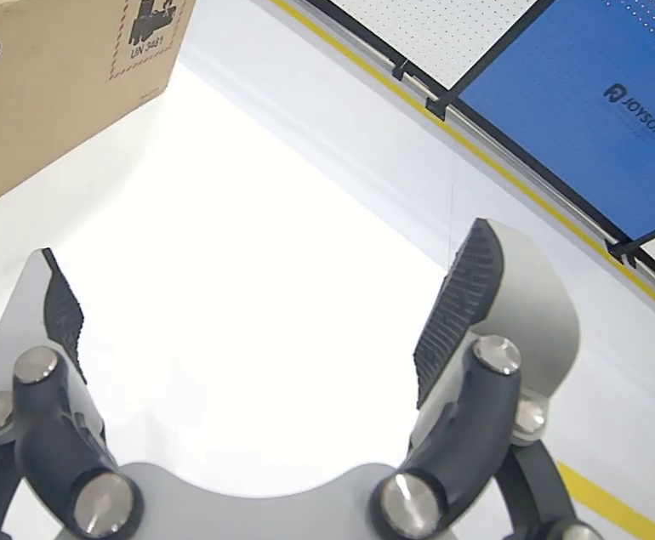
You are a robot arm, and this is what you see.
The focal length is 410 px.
For this photo, is point (x=152, y=417) or point (x=332, y=457) closer to the camera?
point (x=152, y=417)
Which is further into the scene, point (x=77, y=218) or point (x=51, y=36)?
point (x=77, y=218)
Camera-to-point (x=89, y=312) range?
29.1 cm
camera to point (x=470, y=77) distance pls
217.5 cm
Is point (x=59, y=66) more than 10 cm from where the picture was taken?
yes
Please compute the straight-line distance between point (x=59, y=66) and point (x=152, y=417).
25.2 cm
